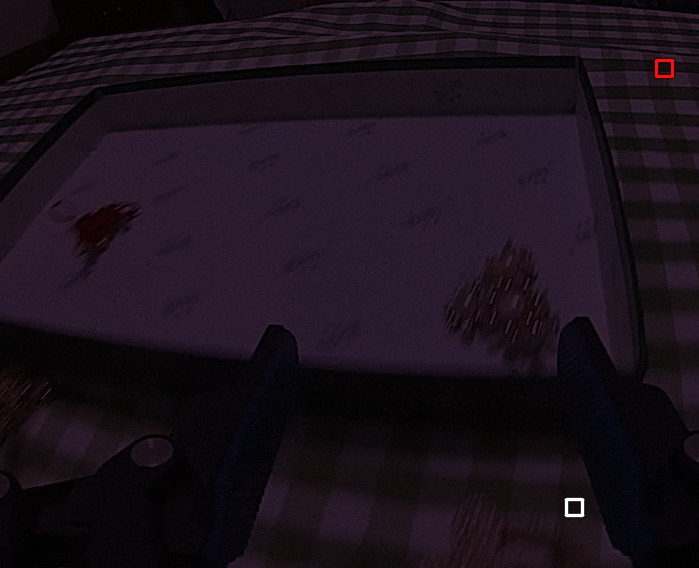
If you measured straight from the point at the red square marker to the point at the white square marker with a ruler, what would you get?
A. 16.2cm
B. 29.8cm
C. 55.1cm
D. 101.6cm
B

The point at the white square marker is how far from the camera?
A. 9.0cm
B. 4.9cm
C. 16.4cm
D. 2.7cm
C

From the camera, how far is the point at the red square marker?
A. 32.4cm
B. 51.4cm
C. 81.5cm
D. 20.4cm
A

